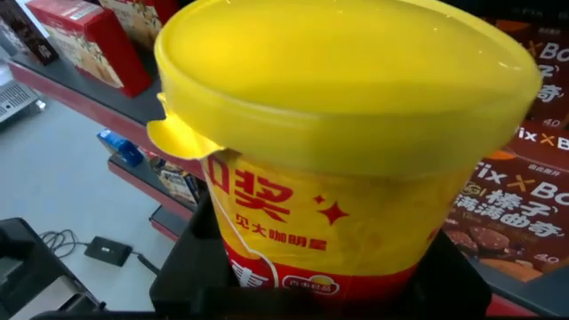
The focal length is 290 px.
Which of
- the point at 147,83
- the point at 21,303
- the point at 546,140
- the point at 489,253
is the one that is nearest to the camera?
the point at 546,140

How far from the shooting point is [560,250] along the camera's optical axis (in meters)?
0.207

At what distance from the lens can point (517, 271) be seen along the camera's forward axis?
25.2cm

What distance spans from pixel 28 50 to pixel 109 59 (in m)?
0.288

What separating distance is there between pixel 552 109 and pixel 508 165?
0.285 meters

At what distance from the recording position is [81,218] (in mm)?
1483

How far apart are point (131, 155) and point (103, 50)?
49.2 cm

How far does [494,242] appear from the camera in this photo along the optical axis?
23.9cm

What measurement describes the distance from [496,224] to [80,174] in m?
1.940

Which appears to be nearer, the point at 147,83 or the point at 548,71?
the point at 548,71

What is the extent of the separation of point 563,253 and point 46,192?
2.076m

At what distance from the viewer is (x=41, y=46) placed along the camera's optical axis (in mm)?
638

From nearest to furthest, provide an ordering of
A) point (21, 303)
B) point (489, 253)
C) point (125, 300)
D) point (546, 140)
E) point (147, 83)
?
point (546, 140) < point (489, 253) < point (21, 303) < point (147, 83) < point (125, 300)

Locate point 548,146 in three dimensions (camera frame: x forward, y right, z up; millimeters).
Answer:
(165, 151, 6)

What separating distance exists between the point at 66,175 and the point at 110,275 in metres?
0.728

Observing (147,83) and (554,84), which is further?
(147,83)

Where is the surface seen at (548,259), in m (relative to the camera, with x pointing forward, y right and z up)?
(0.220, 0.203, -0.078)

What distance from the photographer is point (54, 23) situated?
1.719ft

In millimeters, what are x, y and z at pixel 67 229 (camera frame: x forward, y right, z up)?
(1457, -1094, -365)

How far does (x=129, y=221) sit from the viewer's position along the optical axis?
4.689ft

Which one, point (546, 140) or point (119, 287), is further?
point (119, 287)

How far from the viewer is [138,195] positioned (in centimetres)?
150.4

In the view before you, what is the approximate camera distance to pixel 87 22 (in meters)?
0.467
